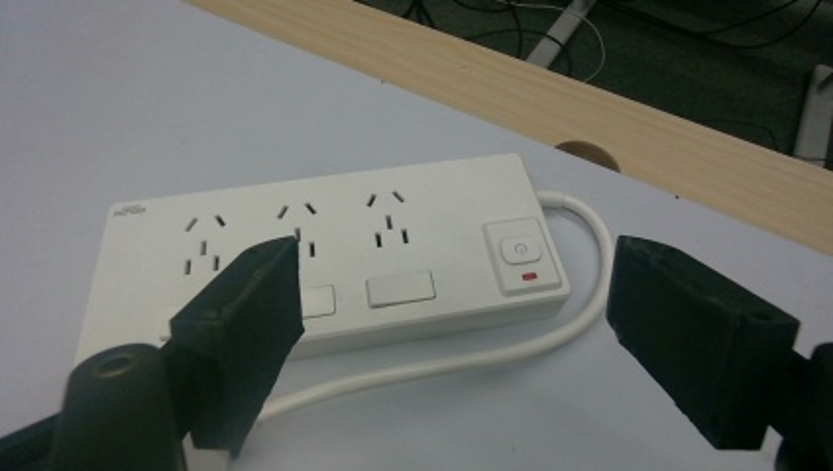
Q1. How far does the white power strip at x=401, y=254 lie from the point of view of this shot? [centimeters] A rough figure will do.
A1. 20

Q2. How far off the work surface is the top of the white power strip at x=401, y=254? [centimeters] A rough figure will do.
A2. 3

